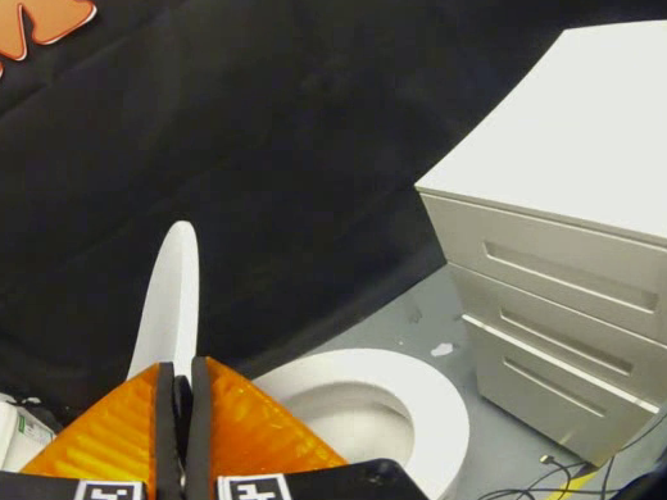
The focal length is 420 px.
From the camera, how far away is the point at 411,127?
115.4cm

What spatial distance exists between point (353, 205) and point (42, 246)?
33.52 inches

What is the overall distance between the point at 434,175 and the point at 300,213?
0.646 m

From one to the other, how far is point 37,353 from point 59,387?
0.199 metres

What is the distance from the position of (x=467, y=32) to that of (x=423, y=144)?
40.3cm

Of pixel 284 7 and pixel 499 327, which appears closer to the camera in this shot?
pixel 499 327

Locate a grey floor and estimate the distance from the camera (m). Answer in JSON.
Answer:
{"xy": [440, 316], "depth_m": 1.259}

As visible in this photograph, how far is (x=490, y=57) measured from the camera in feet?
3.427

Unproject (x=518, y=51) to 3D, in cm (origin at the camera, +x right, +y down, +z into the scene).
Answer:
(57.9, -57.5, 98.2)

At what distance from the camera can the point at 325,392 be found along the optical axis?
0.595 m

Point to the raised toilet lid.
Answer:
[169,296]

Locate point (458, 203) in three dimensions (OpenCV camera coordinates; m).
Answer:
(0.148, -0.055, 0.472)

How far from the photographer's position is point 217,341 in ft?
4.001

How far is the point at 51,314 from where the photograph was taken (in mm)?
990

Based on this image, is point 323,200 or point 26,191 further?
point 323,200

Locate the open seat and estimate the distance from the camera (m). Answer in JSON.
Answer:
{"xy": [375, 405], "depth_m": 0.575}

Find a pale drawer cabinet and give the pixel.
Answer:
[566,309]

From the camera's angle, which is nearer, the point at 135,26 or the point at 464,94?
the point at 135,26

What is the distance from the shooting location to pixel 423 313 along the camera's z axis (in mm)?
1297

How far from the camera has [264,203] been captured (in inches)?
41.96

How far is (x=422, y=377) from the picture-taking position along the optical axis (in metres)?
0.506
